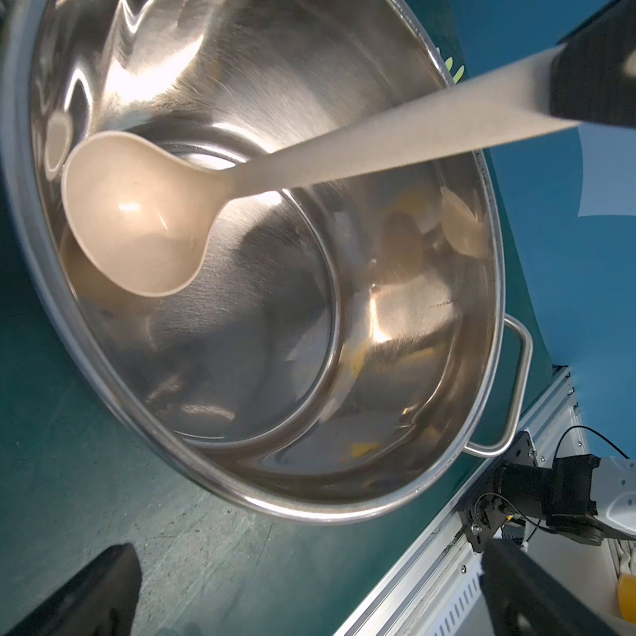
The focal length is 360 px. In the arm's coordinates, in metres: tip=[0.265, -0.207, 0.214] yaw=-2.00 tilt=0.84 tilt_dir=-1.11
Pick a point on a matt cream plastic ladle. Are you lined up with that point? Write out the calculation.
Matt cream plastic ladle: at (138, 221)
Where the gripper would land, going straight down: (269, 514)
Error right in the image ~ -0.029 m
Error up in the image ~ 0.128 m
Image right, in the arm's axes = (cos(yaw), sin(yaw)) = (cos(-2.00), sin(-2.00)) = (-0.416, -0.909)
Image up, in the arm's axes = (-sin(yaw), cos(yaw)) = (0.909, -0.416)
Move = error right * image right + error up * image up = -0.029 * (-0.416, -0.909) + 0.128 * (0.909, -0.416) = (0.128, -0.027) m
Target = tip + move = (0.265, -0.207) + (0.128, -0.027) = (0.393, -0.234) m
Distance to move = sqrt(0.128**2 + (-0.027)**2) = 0.131 m
Lined up (within 0.02 m)? 0.131 >= 0.02, so no
